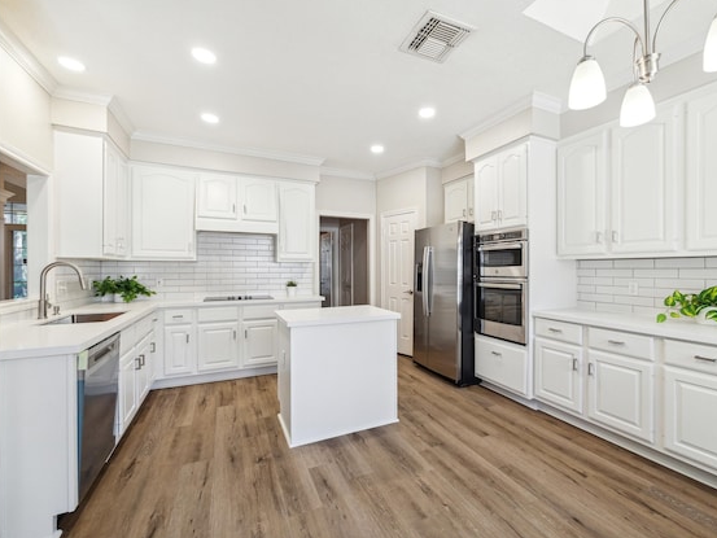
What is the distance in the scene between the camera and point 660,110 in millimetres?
2229

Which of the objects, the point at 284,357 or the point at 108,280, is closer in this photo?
the point at 284,357

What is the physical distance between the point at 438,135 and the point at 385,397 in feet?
8.92

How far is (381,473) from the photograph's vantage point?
81.9 inches

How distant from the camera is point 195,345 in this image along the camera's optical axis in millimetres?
3673

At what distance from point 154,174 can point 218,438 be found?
2.83 m

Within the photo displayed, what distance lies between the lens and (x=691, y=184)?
2.08m

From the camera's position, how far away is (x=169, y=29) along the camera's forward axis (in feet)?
7.00

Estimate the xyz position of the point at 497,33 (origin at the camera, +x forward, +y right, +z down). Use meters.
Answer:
(2.07, 0.86, -1.46)

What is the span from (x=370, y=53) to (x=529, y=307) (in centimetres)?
234

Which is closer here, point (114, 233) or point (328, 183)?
point (114, 233)

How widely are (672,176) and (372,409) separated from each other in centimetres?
268

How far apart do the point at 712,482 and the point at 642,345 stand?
2.59ft

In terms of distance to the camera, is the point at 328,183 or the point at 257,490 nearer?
the point at 257,490

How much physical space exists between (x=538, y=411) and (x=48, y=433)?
3.26 m

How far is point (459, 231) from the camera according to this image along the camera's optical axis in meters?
3.46

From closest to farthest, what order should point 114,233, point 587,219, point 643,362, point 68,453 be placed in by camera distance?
point 68,453
point 643,362
point 587,219
point 114,233

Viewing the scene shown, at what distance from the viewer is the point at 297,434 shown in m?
2.44

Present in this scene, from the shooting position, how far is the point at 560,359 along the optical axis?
2636 mm

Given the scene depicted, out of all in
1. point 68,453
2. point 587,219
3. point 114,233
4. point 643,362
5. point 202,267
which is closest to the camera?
point 68,453

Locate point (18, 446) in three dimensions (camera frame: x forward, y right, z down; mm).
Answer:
(1652, -1522, 799)

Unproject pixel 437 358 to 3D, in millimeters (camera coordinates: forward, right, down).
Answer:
(3761, 887, 991)

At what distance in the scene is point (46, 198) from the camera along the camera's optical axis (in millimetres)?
2829
